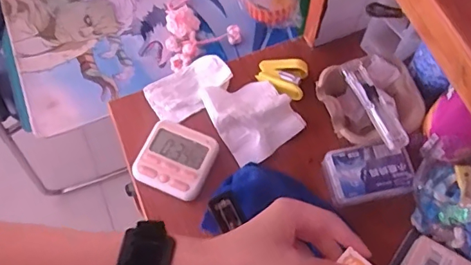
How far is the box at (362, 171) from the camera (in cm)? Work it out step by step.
Edges: (326, 181), (411, 162)
Actual size ~ 9.5 cm
Size in pixels = sqrt((411 - 326)**2 + (181 - 162)**2) = 87 px
Focal length ~ 480 px
Depth = focal length * actual size / size in pixels = 480 * 9.5 / 87 = 52.4 cm
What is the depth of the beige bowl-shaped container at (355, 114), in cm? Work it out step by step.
Edges: (327, 111), (417, 87)
Actual size ~ 10.8 cm
Size in pixels = sqrt((417 - 327)**2 + (111 - 87)**2) = 93 px
Depth = focal length * actual size / size in pixels = 480 * 10.8 / 93 = 55.7 cm
